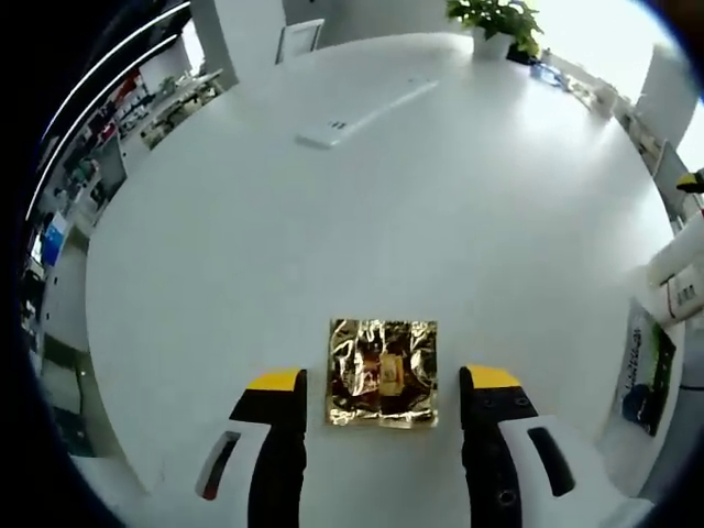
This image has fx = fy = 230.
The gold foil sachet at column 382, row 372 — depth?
12.1 centimeters.
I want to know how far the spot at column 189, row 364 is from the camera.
12.2 centimeters.
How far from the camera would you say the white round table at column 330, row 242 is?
15.9 centimeters.
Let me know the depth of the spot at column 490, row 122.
22.9 centimeters.
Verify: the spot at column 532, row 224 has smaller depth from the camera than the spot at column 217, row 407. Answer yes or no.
No.
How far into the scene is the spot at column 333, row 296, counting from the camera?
14.2 centimeters.
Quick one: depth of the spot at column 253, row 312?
13.9 centimeters.
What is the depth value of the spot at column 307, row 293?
14.4 centimeters.
